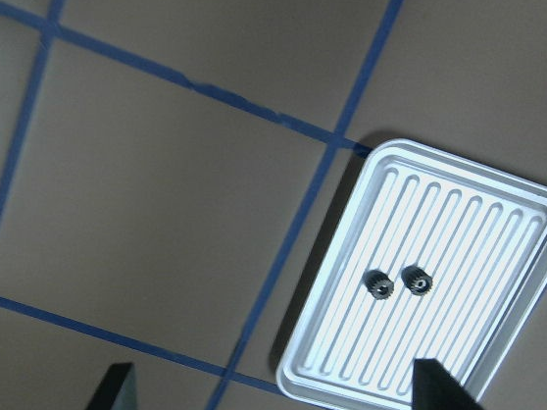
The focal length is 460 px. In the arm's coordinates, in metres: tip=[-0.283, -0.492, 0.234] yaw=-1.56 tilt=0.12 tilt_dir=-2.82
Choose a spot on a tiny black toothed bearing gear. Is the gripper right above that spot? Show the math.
Tiny black toothed bearing gear: pixel (379, 285)
Where the gripper would land: (240, 212)
Offset right in the picture ~ 0.119 m
Offset up in the picture ~ -0.066 m
Picture right, in the arm's axes = (cos(yaw), sin(yaw)) = (cos(-1.56), sin(-1.56)) = (0.011, -1.000)
Picture up, in the arm's axes = (-sin(yaw), cos(yaw)) = (1.000, 0.011)
Move = offset right * picture right + offset up * picture up = 0.119 * (0.011, -1.000) + (-0.066) * (1.000, 0.011) = (-0.065, -0.120) m
Target = tip + move = (-0.283, -0.492) + (-0.065, -0.120) = (-0.348, -0.612) m
Length of the move = sqrt((-0.065)**2 + (-0.120)**2) = 0.136 m
Lined up (within 0.02 m)? 0.136 >= 0.02, so no
